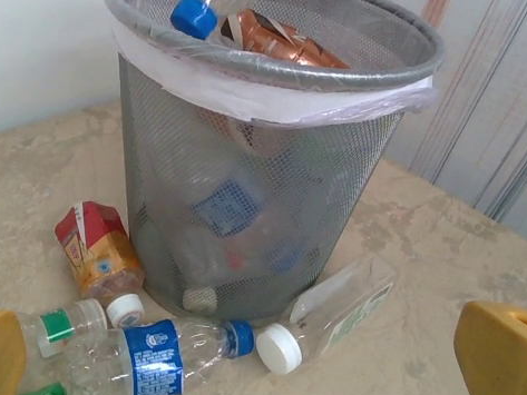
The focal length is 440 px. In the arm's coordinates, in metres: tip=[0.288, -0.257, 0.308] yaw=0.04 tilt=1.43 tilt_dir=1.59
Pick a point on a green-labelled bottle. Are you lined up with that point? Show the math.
Green-labelled bottle: pixel (64, 325)
Spot straight below the gripper: below the picture
Error right in the picture ≈ -0.101 m
Error up in the picture ≈ 0.158 m
Picture right, in the arm's axes = (cos(yaw), sin(yaw)) = (cos(0.04), sin(0.04)) = (0.999, 0.040)
Picture up, in the arm's axes = (-sin(yaw), cos(yaw)) = (-0.040, 0.999)
Move = error right · picture right + error up · picture up = -0.101 · (0.999, 0.040) + 0.158 · (-0.040, 0.999) = (-0.107, 0.154) m
New position = tip + move = (0.288, -0.257) + (-0.107, 0.154) = (0.181, -0.103) m
Length of the move = √((-0.107)² + 0.154²) = 0.188 m
Lined up (within 0.02 m)? 0.188 ≥ 0.02, so no
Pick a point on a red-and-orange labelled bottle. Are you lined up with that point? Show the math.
Red-and-orange labelled bottle: pixel (97, 249)
Spot straight below the gripper: below the picture
Error right in the picture ≈ -0.092 m
Error up in the picture ≈ 0.228 m
Picture right, in the arm's axes = (cos(yaw), sin(yaw)) = (cos(0.04), sin(0.04)) = (0.999, 0.040)
Picture up, in the arm's axes = (-sin(yaw), cos(yaw)) = (-0.040, 0.999)
Move = error right · picture right + error up · picture up = -0.092 · (0.999, 0.040) + 0.228 · (-0.040, 0.999) = (-0.101, 0.224) m
New position = tip + move = (0.288, -0.257) + (-0.101, 0.224) = (0.187, -0.033) m
Length of the move = √((-0.101)² + 0.224²) = 0.246 m
Lined up (within 0.02 m)? 0.246 ≥ 0.02, so no
